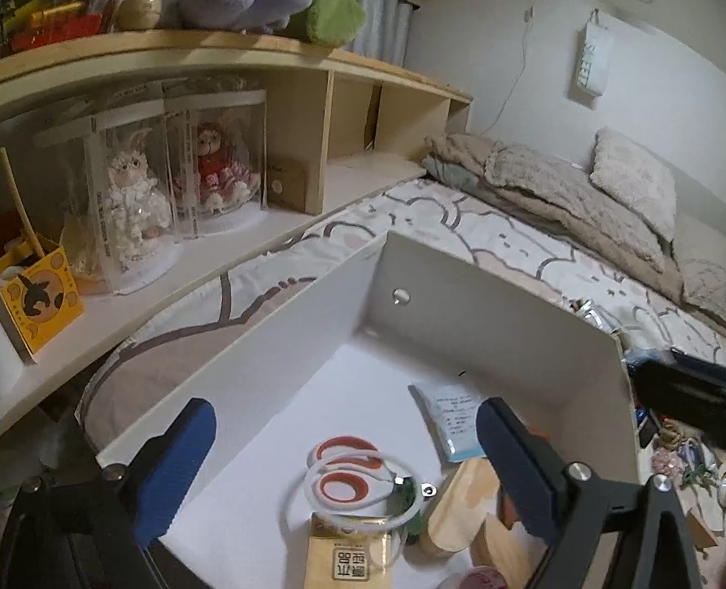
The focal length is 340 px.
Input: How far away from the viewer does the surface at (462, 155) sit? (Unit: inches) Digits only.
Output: 37
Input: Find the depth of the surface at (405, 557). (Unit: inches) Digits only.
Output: 7
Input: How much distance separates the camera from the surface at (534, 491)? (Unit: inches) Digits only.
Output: 3
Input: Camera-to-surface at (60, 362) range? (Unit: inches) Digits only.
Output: 9
